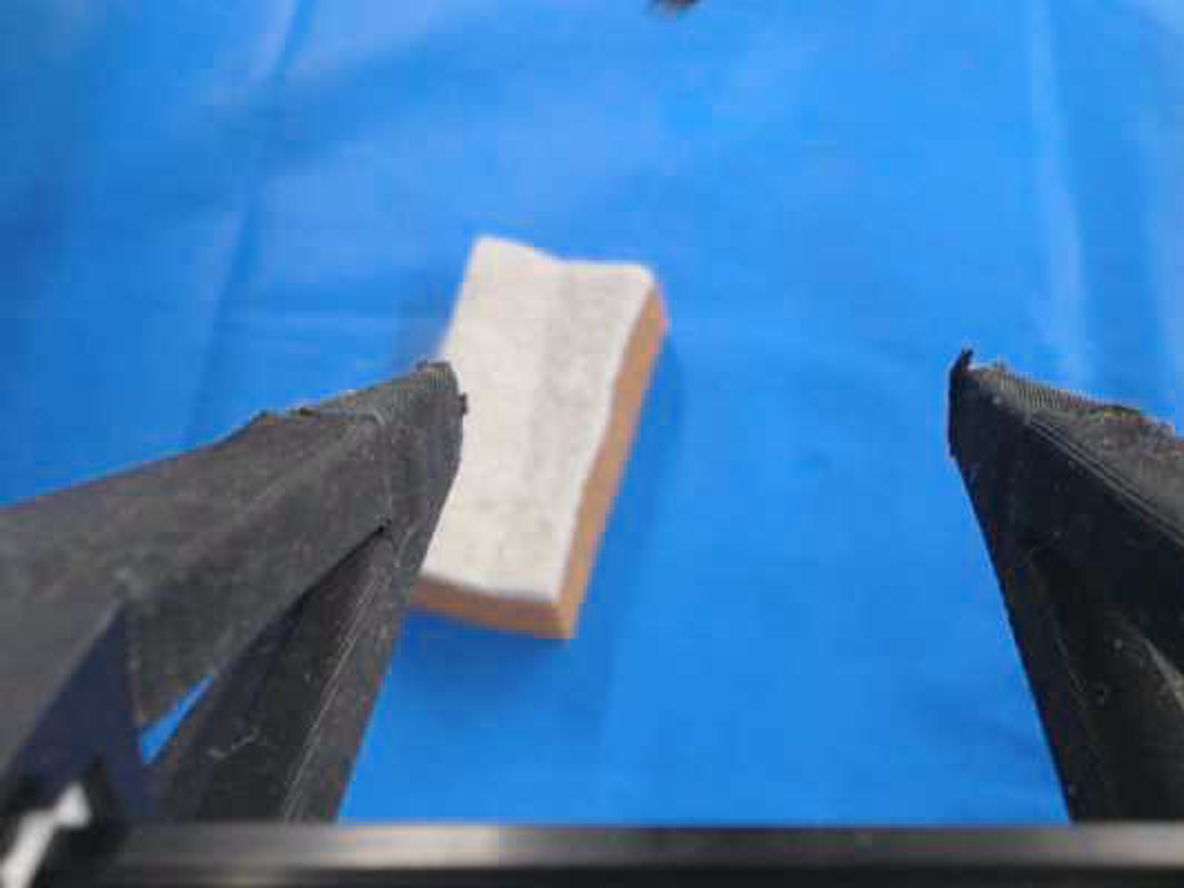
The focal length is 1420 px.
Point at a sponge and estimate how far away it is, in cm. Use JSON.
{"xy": [537, 432], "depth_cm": 37.7}
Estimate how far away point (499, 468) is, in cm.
37.1
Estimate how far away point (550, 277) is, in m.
0.40
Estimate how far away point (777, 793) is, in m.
0.35
